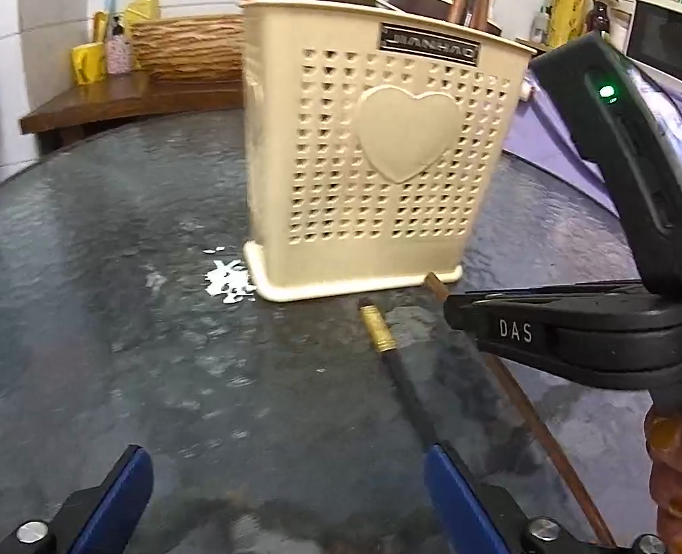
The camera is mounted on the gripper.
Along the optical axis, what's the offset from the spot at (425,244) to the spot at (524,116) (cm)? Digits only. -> 49.3
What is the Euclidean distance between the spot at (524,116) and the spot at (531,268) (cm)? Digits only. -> 58.1
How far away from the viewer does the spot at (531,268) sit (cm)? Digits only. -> 29.9
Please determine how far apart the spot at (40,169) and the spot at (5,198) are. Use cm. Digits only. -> 6.9
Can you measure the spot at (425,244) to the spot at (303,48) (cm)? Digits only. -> 13.2
